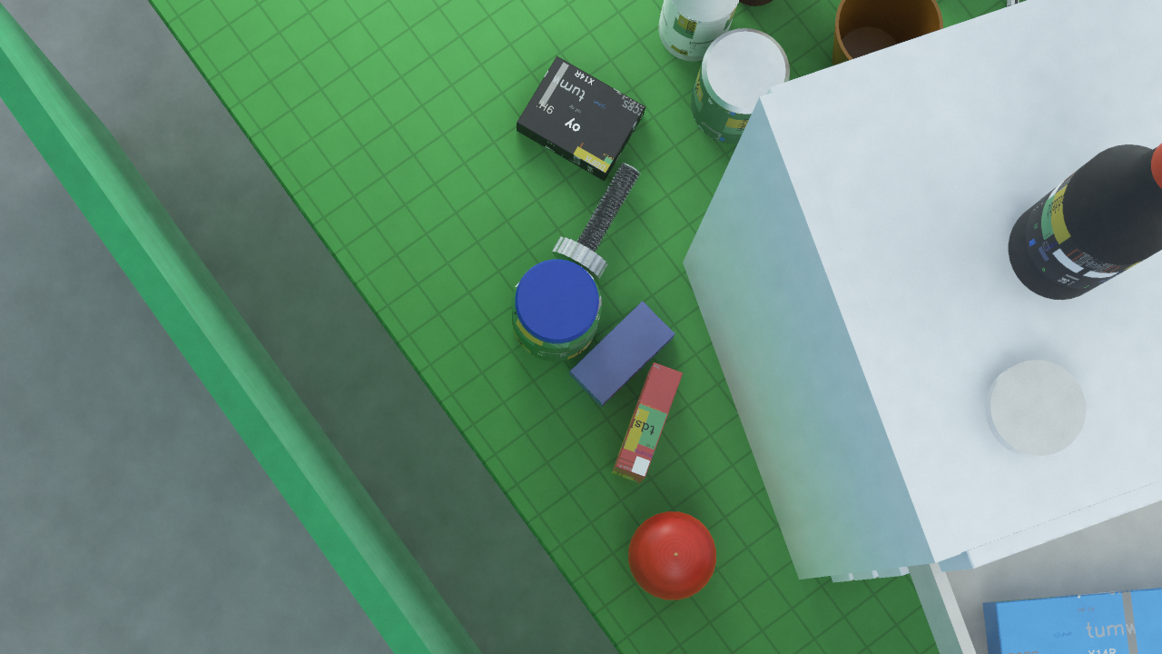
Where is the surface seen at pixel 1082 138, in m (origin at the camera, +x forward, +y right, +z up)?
(1.145, 0.300, 0.113)

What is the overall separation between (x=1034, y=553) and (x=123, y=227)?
666 mm

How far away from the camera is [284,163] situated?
168.3cm

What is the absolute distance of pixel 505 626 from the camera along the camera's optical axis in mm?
2274

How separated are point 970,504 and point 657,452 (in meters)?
0.568

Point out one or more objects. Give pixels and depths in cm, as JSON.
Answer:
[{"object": "bolt", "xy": [598, 224], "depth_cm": 165.0}, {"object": "block", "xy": [622, 353], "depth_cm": 164.4}]

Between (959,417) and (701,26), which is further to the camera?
(701,26)

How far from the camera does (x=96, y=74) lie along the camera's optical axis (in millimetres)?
2358

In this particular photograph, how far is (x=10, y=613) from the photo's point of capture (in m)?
2.258

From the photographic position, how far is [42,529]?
2274mm

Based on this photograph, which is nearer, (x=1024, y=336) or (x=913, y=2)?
(x=1024, y=336)

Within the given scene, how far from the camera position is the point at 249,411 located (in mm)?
1302

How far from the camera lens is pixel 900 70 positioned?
1148mm

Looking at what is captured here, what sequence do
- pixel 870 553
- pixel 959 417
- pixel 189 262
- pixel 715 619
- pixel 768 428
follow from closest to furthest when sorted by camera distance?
pixel 959 417 < pixel 870 553 < pixel 768 428 < pixel 715 619 < pixel 189 262

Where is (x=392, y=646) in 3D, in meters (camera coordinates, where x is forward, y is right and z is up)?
(1.282, -0.126, -0.214)

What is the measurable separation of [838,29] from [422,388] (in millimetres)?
873

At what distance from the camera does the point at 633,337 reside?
1646 mm

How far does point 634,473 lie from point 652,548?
63 millimetres
